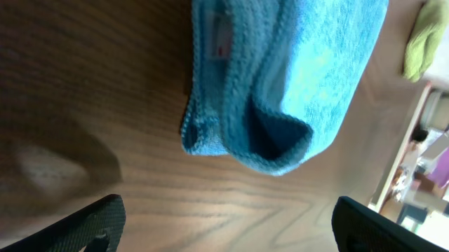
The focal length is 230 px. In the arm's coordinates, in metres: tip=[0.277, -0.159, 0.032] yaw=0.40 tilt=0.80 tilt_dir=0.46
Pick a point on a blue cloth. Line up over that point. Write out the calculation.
Blue cloth: pixel (271, 94)
Spot straight below the gripper: (165, 164)
Offset right in the image: about 0.038 m
Offset up in the image: about 0.040 m
Image right, in the arm's axes = (cos(yaw), sin(yaw)) = (cos(0.40), sin(0.40)) = (0.921, 0.389)
Image up, in the arm's axes = (-sin(yaw), cos(yaw)) = (-0.389, 0.921)
Move = offset right * image right + offset up * image up = 0.038 * (0.921, 0.389) + 0.040 * (-0.389, 0.921) = (0.019, 0.052) m
New position = tip + move = (0.277, -0.159) + (0.019, 0.052) = (0.296, -0.107) m
Length of the move = sqrt(0.019^2 + 0.052^2) = 0.055 m
Already lined up (within 0.02 m)? 0.055 >= 0.02, so no
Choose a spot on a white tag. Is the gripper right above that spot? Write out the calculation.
White tag: pixel (219, 24)
Spot straight below the gripper: (165, 164)
Offset right in the image: about 0.021 m
Offset up in the image: about 0.070 m
Image right, in the arm's axes = (cos(yaw), sin(yaw)) = (cos(0.40), sin(0.40)) = (0.921, 0.389)
Image up, in the arm's axes = (-sin(yaw), cos(yaw)) = (-0.389, 0.921)
Move = offset right * image right + offset up * image up = 0.021 * (0.921, 0.389) + 0.070 * (-0.389, 0.921) = (-0.008, 0.073) m
New position = tip + move = (0.277, -0.159) + (-0.008, 0.073) = (0.269, -0.086) m
Length of the move = sqrt((-0.008)^2 + 0.073^2) = 0.073 m
Lined up (within 0.02 m)? 0.073 >= 0.02, so no
